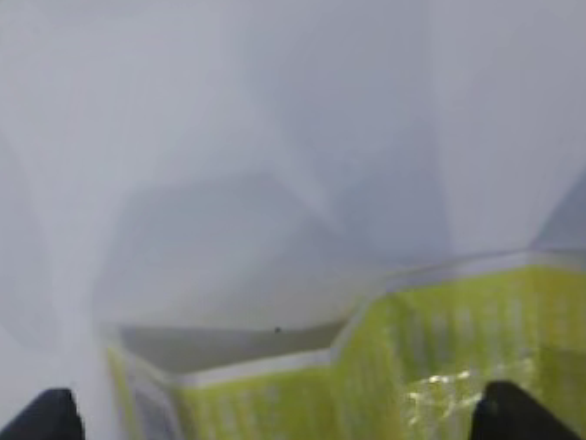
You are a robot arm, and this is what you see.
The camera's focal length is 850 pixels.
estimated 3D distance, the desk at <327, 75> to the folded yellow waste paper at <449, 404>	0.05 m
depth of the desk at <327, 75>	0.12 m
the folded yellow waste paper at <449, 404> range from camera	0.13 m
